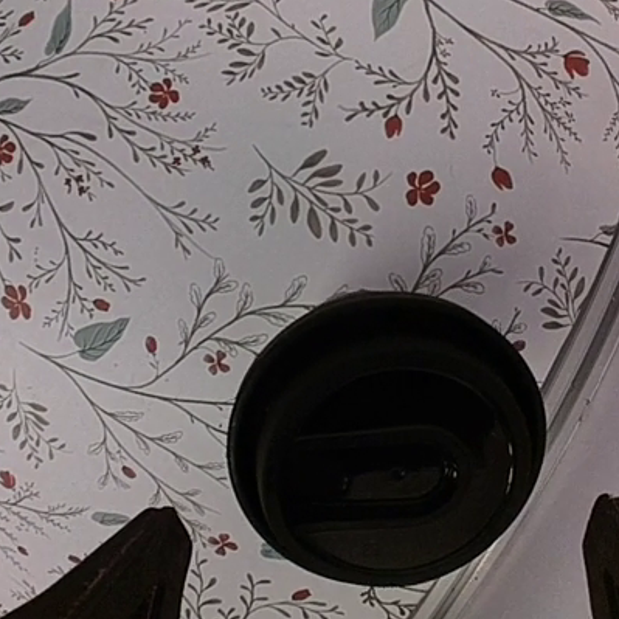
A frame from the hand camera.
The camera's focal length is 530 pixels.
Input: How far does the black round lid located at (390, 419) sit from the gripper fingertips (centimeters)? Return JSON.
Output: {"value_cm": 3.3}
